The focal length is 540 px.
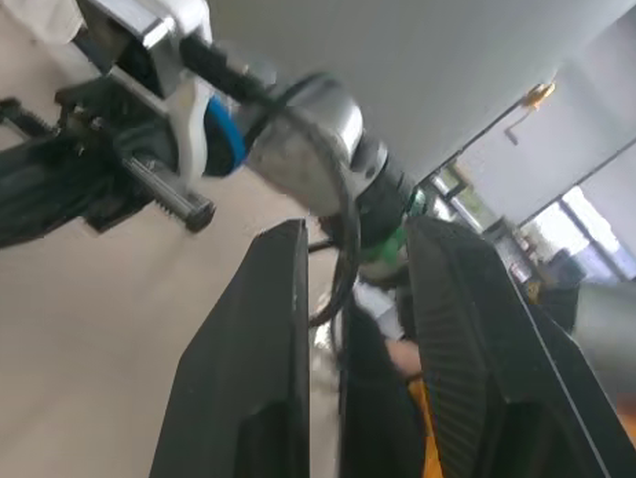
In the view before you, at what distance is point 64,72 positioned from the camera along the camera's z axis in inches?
15.21

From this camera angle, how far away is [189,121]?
0.239 m

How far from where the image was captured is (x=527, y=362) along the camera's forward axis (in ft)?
0.206

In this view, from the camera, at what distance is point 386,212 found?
321mm

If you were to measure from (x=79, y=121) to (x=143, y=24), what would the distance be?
5.3 centimetres

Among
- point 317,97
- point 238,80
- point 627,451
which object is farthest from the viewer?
point 317,97

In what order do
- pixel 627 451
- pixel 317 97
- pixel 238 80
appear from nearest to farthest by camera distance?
pixel 627 451 < pixel 238 80 < pixel 317 97

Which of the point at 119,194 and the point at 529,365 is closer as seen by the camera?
the point at 529,365

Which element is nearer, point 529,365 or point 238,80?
point 529,365

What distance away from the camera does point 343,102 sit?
0.308 metres

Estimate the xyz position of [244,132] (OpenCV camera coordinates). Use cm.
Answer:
(-3.8, -5.6, 28.1)

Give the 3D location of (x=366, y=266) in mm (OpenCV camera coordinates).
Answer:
(31, 16, 339)

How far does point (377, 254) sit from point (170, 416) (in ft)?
0.896

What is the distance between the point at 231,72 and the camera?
0.688 feet

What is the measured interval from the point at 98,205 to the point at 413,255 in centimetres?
17.7

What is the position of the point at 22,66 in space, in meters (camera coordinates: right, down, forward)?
(-0.197, -0.115, 0.355)

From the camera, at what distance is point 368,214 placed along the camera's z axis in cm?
32.0

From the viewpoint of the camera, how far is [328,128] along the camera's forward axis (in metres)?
0.292

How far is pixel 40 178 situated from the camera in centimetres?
20.7

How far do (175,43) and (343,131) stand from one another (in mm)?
121

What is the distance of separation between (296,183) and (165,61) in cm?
11.9

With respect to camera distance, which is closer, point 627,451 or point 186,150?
point 627,451

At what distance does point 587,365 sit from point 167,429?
0.049m
